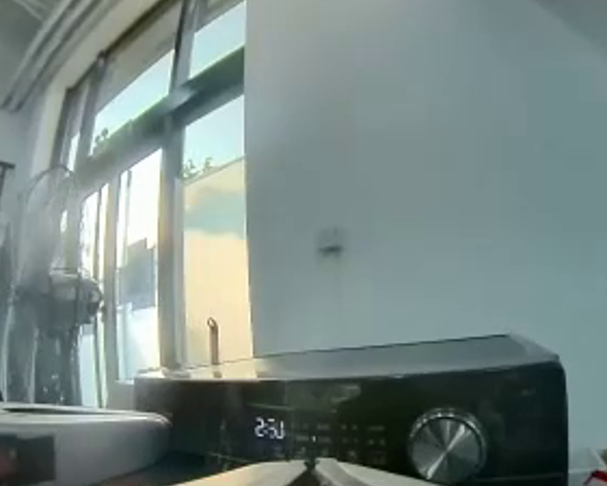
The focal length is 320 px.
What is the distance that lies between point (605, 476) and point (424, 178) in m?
0.989

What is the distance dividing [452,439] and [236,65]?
2.354 meters

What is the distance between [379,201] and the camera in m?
1.130

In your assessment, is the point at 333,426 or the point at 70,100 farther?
the point at 70,100

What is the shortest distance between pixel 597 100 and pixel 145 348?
2716 millimetres

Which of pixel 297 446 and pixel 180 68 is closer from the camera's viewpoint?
pixel 297 446

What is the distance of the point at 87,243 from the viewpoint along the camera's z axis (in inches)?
106.86

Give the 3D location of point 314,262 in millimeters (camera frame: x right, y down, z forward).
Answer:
(40, 71, 1212)

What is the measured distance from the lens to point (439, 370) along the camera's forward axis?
0.260m

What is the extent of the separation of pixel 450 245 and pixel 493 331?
11.83 inches

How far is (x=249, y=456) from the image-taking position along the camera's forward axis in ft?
1.031

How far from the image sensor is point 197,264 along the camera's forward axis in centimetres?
202.3

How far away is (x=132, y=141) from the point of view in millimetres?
2527

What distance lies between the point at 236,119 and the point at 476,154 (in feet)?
5.195

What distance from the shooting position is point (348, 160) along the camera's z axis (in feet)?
4.018

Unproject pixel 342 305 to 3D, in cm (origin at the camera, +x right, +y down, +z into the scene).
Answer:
(13.6, 21.8, 112.1)

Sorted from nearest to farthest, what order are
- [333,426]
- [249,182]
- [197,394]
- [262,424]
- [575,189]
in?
1. [333,426]
2. [262,424]
3. [197,394]
4. [575,189]
5. [249,182]

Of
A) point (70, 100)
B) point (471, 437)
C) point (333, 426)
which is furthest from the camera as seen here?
point (70, 100)

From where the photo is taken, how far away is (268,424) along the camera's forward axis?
314mm

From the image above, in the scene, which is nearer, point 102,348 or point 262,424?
point 262,424

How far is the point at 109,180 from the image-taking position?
8.901ft

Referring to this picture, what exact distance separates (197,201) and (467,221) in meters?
1.698

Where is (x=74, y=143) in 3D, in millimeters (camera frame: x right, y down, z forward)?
(-2626, -1228, 3393)
